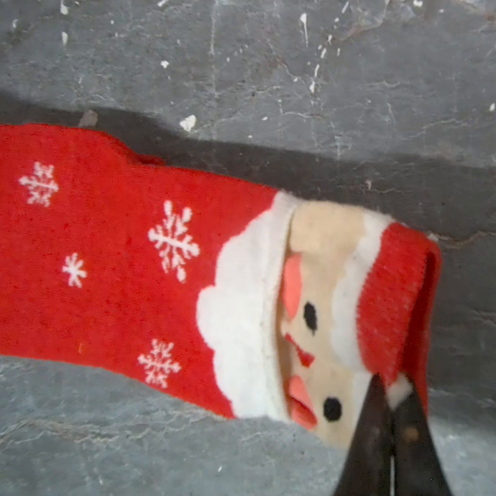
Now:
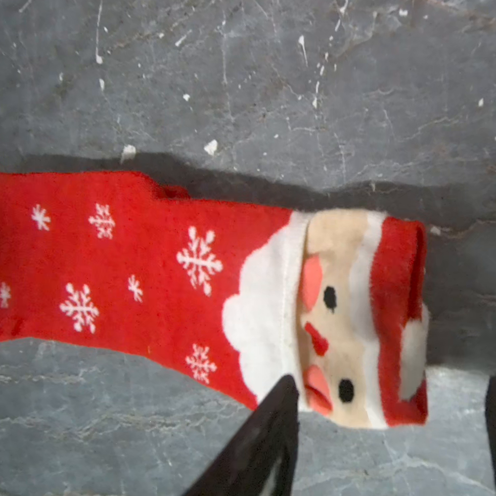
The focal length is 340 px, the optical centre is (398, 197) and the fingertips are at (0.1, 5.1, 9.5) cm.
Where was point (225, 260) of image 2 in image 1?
[203, 244]
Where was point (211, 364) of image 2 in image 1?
[174, 364]
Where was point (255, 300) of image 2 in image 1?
[231, 295]
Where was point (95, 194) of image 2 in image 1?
[36, 151]
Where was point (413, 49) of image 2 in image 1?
[425, 43]
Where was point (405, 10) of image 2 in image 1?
[420, 1]
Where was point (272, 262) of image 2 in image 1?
[251, 255]
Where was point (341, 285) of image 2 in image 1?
[323, 305]
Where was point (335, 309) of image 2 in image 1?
[316, 331]
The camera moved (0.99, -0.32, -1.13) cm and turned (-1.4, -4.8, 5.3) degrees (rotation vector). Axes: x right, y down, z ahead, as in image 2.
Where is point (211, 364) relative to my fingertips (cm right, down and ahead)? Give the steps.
Same point in image 1: (174, 364)
Lens distortion: small, but non-square pixels can throw off triangulation
Depth ≈ 14.3 cm
Right of the camera ≈ -7.8 cm
Down from the camera ≈ 6.5 cm
From the fingertips = (right, down, depth) − fingertips = (-7.8, 6.5, 14.3) − (0.1, 5.1, 9.5) = (-7.9, 1.4, 4.8) cm
If I closed now, would that point be between the fingertips? no
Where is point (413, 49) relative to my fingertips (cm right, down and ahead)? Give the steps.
Same point in image 1: (425, 43)
Lens distortion: small
Without the rotation = (425, 43) rotated by (1.4, 4.8, -5.3) degrees = (439, 28)
Disparity in x = 439 − 413 = 26 px
Pixels from centre = 439 − 398 = 41 px
Depth = (focal length × move right − pixels from centre × move ahead) ÷ disparity = (340 × 0.99 − 41 × (-1.13)) ÷ 26 = (336.6 − (-46.33)) ÷ 26 = 382.93 ÷ 26 = 14.7 cm
Right of the camera ≈ 0.7 cm
Down from the camera ≈ -6.0 cm
From the fingertips = (right, down, depth) − fingertips = (0.7, -6.0, 14.7) − (0.1, 5.1, 9.5) = (0.6, -11.1, 5.2) cm
If I closed now, would that point be between the fingertips? no
